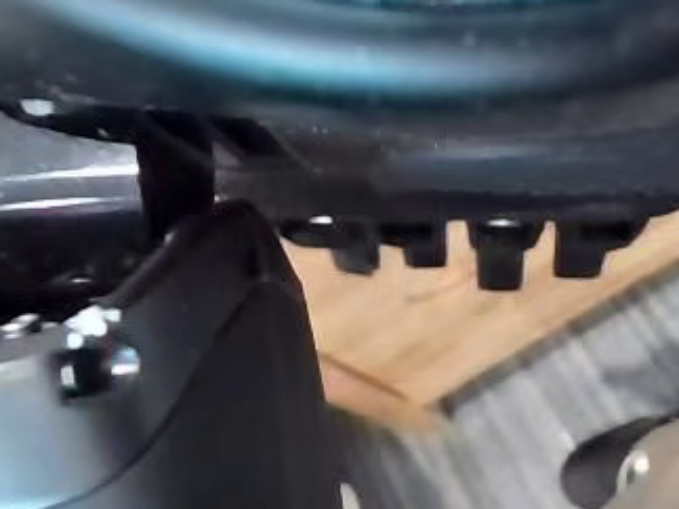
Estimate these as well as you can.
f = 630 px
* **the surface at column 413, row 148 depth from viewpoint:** 7.0 cm
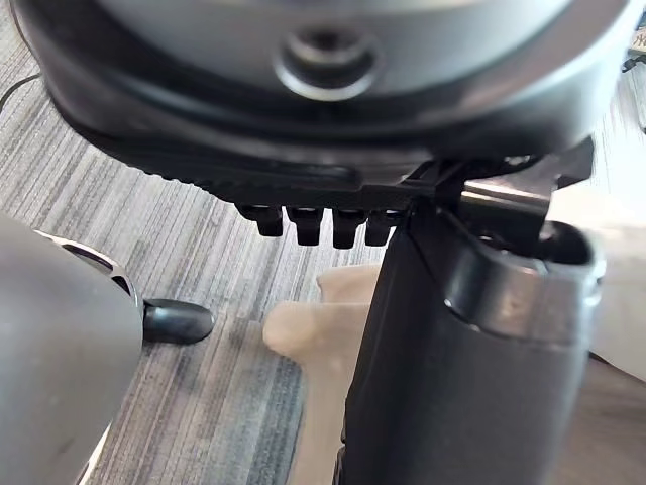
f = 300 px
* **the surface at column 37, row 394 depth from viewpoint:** 8.7 cm
